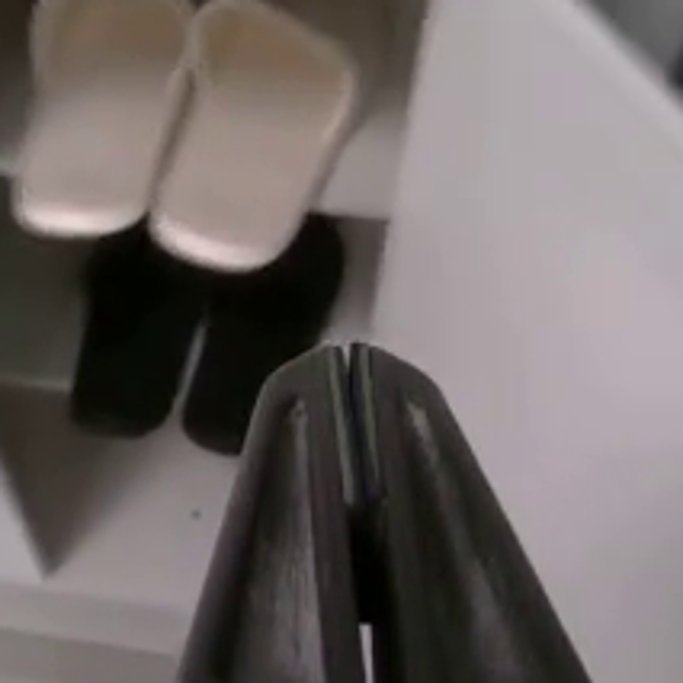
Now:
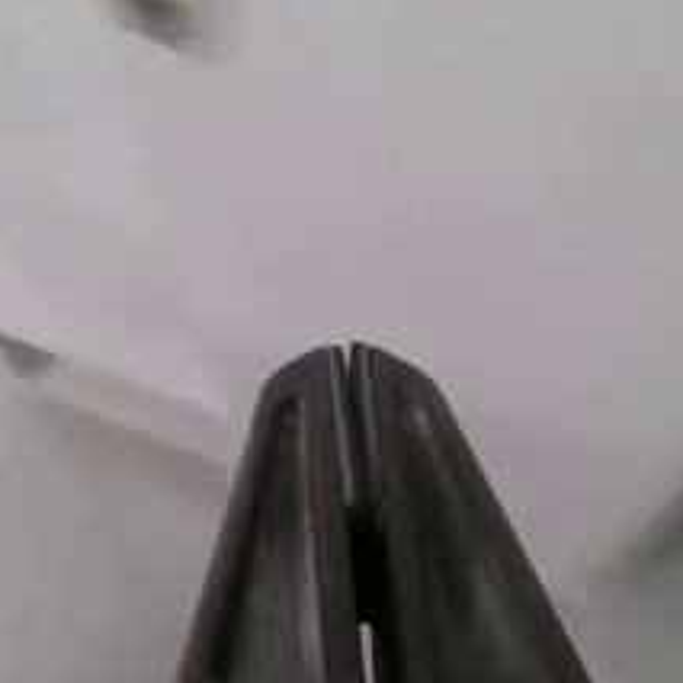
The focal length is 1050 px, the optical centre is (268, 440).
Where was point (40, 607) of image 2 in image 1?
out of view
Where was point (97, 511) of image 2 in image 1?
out of view
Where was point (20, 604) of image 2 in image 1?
out of view
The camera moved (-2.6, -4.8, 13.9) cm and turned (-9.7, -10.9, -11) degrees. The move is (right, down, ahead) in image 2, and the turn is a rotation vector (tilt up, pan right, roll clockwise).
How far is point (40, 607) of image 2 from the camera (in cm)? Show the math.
Same point in image 1: out of view, so can't triangulate
Estimated depth ≈ 97.8 cm
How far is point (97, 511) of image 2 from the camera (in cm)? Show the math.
Same point in image 1: out of view, so can't triangulate
Estimated depth ≈ 99.4 cm
